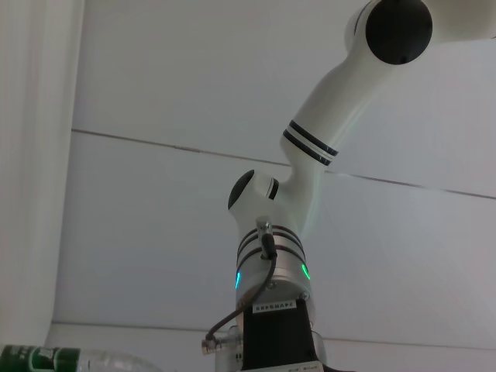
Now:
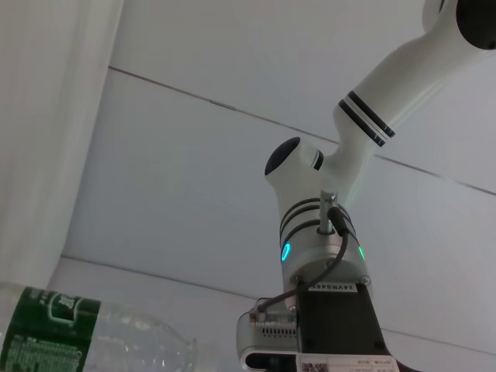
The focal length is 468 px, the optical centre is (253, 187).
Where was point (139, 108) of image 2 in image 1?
[108, 165]
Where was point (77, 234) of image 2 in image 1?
[65, 297]
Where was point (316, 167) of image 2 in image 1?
[271, 196]
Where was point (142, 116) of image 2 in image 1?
[112, 173]
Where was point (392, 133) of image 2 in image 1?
[335, 152]
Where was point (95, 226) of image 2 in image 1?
[82, 287]
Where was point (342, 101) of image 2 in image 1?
[286, 131]
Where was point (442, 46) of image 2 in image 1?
[360, 68]
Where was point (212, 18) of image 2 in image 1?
[165, 73]
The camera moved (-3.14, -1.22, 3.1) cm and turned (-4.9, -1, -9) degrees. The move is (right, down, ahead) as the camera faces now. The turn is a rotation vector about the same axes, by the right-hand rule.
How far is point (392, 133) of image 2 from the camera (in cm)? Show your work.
In image 1: (335, 152)
Lens distortion: small
Corrected for the turn = (335, 152) rotated by (4.9, 1, 9) degrees = (352, 126)
Parallax in x = 352 - 392 = -40 px
Pixels from centre = 352 - 253 = 99 px
Depth = (focal length * move right - pixels from centre * move ahead) / parallax = (468 * (-3.14) - 99 * 3.1) / (-40) = (-1469.52 - 306.9) / (-40) = -1776.42 / (-40) = 44.4 cm
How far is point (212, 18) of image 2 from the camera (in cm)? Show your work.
In image 1: (165, 73)
Lens distortion: small
Corrected for the turn = (165, 73) rotated by (4.9, 1, 9) degrees = (194, 18)
Parallax in x = 194 - 212 = -18 px
Pixels from centre = 194 - 253 = -59 px
Depth = (focal length * move right - pixels from centre * move ahead) / parallax = (468 * (-3.14) - (-59) * 3.1) / (-18) = (-1469.52 - (-182.9)) / (-18) = -1286.62 / (-18) = 71.5 cm
